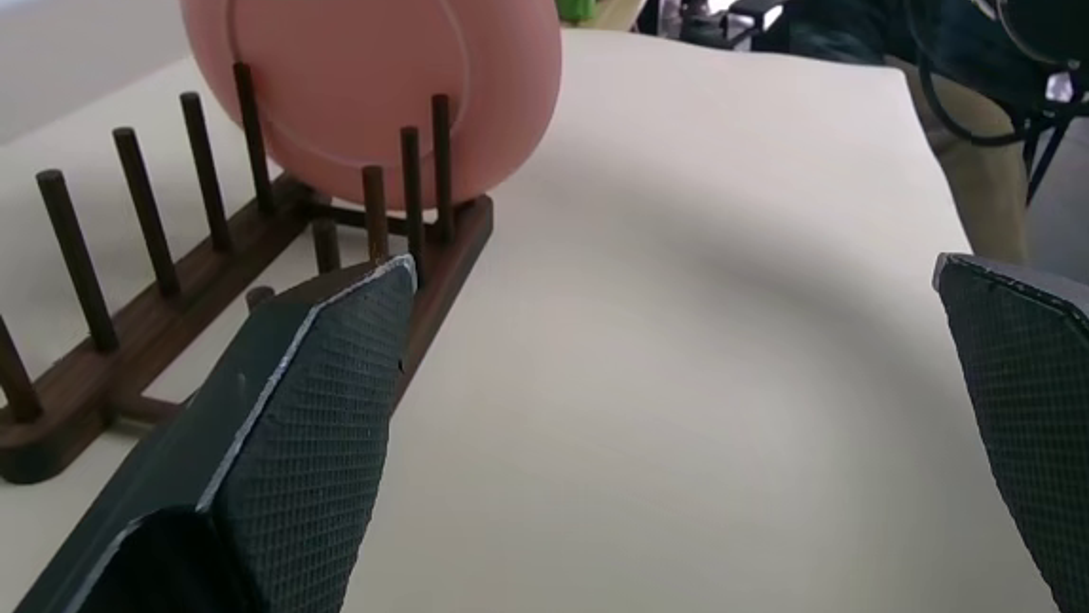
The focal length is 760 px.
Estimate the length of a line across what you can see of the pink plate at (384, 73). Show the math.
Physical size ≈ 16.8 cm
Edge pixels: (229, 115), (559, 26)
Size in pixels = sqrt((559 - 229)^2 + (115 - 26)^2) = 342 px
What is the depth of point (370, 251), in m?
0.335
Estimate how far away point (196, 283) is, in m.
0.326
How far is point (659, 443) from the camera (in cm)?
28.7
